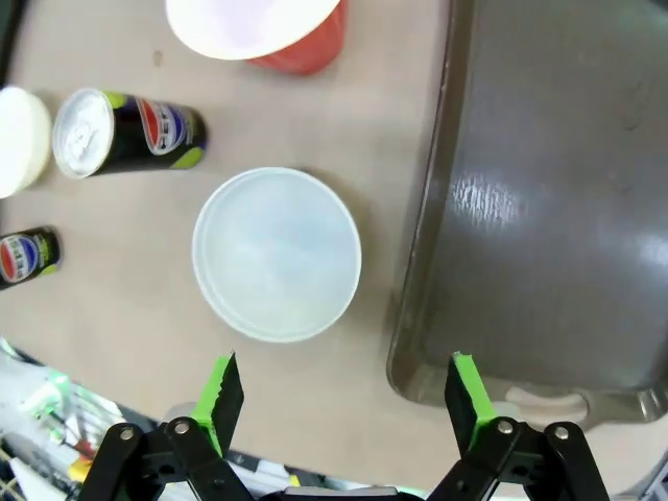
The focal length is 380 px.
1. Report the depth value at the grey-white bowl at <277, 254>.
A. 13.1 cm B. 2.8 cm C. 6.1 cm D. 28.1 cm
D
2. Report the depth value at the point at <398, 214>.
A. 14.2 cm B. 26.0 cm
B
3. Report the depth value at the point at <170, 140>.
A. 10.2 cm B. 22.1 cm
B
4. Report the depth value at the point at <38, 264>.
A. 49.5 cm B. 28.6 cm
B
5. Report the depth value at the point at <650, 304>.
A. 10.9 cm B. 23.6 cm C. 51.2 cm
B
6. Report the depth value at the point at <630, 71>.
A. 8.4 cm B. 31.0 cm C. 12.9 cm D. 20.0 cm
D
